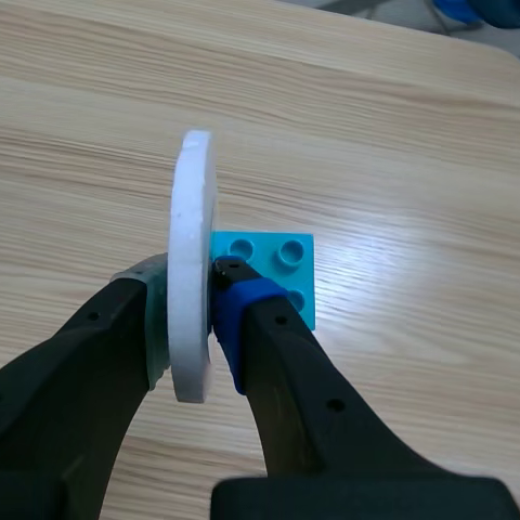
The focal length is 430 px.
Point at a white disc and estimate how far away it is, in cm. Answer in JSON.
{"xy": [193, 203], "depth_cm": 9.6}
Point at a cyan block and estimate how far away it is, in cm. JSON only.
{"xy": [282, 257], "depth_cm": 14.1}
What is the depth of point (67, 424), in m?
0.07
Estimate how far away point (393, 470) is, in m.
0.05
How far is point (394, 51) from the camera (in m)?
0.40
